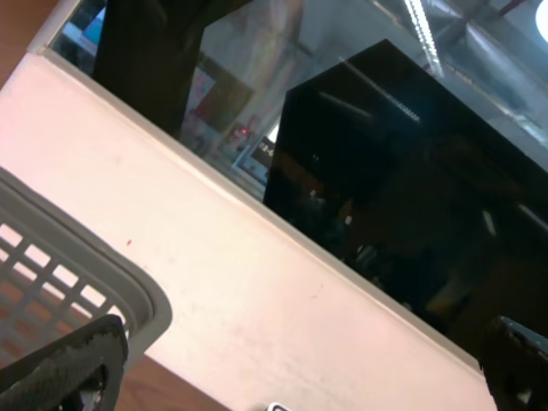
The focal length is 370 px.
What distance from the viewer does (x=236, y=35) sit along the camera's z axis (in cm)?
73.4

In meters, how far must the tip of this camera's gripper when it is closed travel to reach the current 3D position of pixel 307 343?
0.701

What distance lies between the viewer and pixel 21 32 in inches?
26.69

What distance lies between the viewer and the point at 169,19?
0.729 m

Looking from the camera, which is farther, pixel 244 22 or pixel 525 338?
pixel 244 22

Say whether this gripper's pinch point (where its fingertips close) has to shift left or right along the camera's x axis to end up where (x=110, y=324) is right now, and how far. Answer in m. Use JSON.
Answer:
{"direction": "left", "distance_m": 0.046}

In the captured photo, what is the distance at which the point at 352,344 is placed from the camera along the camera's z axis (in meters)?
0.750

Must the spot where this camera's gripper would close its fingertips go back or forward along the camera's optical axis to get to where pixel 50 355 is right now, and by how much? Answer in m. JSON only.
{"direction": "back", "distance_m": 0.019}

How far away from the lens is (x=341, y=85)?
2.447ft

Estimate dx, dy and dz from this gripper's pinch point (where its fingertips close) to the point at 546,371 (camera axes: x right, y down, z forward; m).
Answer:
(0.044, -0.003, -0.031)

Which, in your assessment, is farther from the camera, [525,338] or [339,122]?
[339,122]

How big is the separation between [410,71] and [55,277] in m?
0.713

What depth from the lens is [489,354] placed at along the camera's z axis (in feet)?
0.278

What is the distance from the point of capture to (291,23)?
0.734 m

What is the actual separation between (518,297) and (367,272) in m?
0.360

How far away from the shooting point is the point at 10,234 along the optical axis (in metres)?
0.401

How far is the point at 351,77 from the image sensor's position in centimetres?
74.5

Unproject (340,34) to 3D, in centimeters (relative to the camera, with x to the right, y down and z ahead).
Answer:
(13.5, -34.5, 73.8)

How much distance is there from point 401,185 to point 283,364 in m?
0.442

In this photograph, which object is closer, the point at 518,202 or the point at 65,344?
the point at 65,344

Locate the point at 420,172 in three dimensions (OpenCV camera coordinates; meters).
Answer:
(0.311, -0.069, 0.764)

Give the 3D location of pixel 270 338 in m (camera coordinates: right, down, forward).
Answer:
(-0.007, 0.267, 0.746)

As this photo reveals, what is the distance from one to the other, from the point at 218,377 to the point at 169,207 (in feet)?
1.159

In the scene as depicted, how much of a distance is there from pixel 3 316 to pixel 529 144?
94.8 centimetres

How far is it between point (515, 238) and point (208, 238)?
2.178ft
